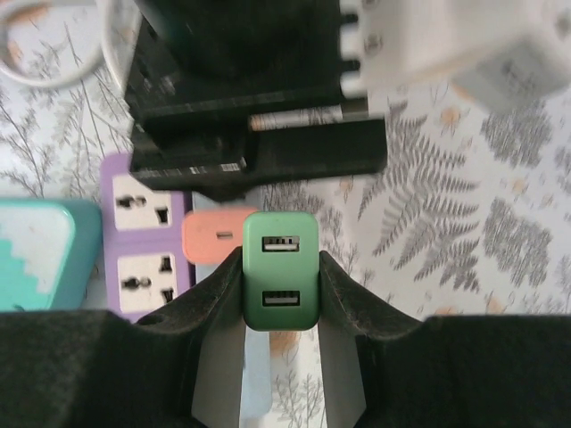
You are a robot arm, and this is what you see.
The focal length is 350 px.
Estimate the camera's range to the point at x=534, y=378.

31 millimeters or so.

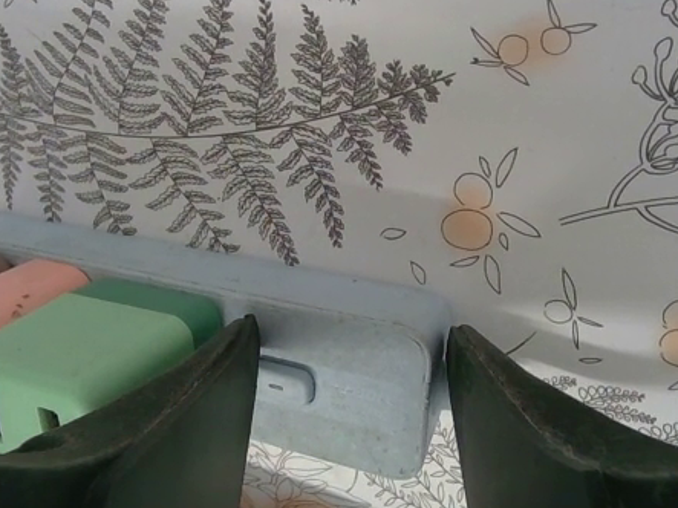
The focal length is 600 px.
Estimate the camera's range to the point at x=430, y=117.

144 millimeters or so.

